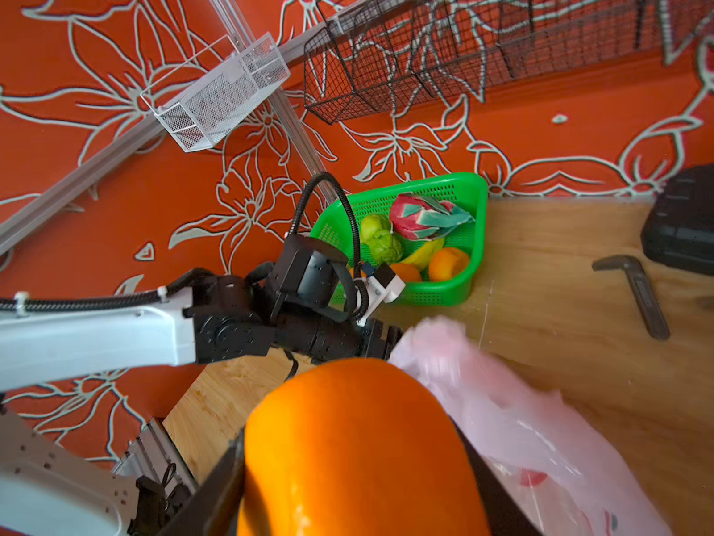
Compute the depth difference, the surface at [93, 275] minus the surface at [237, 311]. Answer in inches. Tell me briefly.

Around 10.7 inches deeper.

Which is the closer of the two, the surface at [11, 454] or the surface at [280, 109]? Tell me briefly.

I'd say the surface at [11, 454].

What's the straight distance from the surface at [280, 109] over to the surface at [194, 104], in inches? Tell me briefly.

I'd say 13.0 inches.

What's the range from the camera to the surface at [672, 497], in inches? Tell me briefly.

Roughly 11.5 inches.

